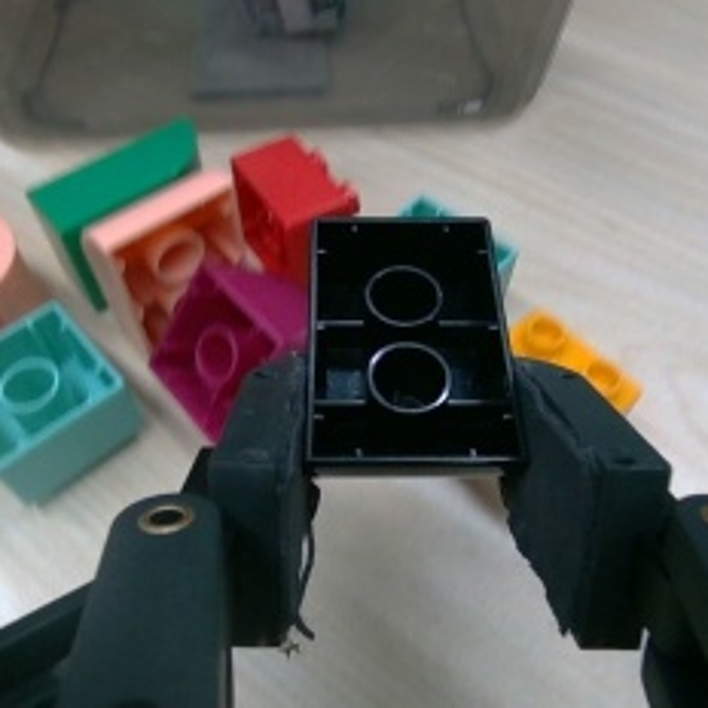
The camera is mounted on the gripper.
Would a ruler show the black brick located at 407,337 as wider than 0.7 in? Yes or no? yes
Find the distance between the black brick located at 407,337 and the magenta brick located at 224,349. (Unit: inches) approximately 2.8 in
Checking: how far is the black brick located at 407,337 from my camera right now, in inches? approximately 3.8 in
I want to know how far the magenta brick located at 224,349 is from the camera. (Unit: inches) approximately 6.2 in
